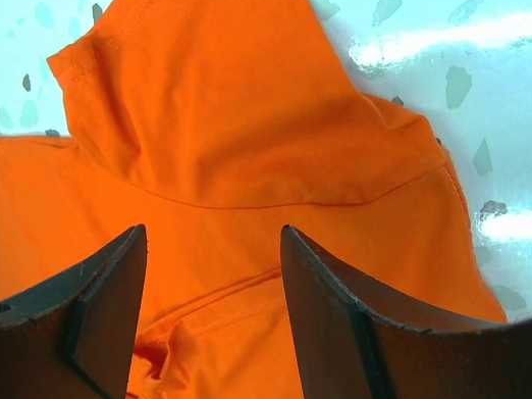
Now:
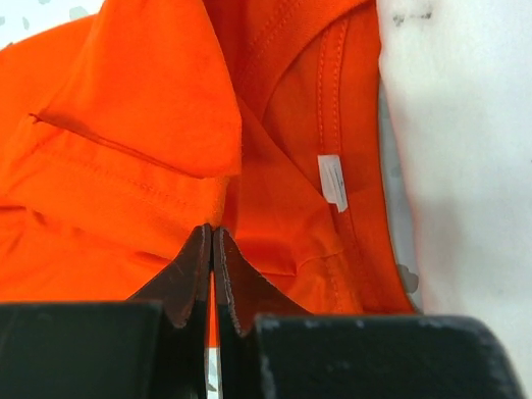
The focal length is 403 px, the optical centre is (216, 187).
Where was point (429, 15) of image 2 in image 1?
out of view
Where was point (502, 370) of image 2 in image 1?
on the gripper
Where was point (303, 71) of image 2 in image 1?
hidden
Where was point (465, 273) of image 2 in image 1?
out of view
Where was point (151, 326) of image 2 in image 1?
on the gripper
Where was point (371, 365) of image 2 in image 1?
on the gripper
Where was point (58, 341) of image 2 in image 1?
on the gripper
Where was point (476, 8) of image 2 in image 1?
out of view
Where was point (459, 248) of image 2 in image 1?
out of view
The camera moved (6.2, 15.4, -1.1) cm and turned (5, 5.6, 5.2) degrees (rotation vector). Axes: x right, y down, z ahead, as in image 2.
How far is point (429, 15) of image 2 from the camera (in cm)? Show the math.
Match in image 1: out of view, so can't triangulate
Depth by eye ≈ 14.7 cm
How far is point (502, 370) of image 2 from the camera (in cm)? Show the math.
Match in image 1: it moves with the camera, so can't triangulate
Depth by eye ≈ 3.1 cm
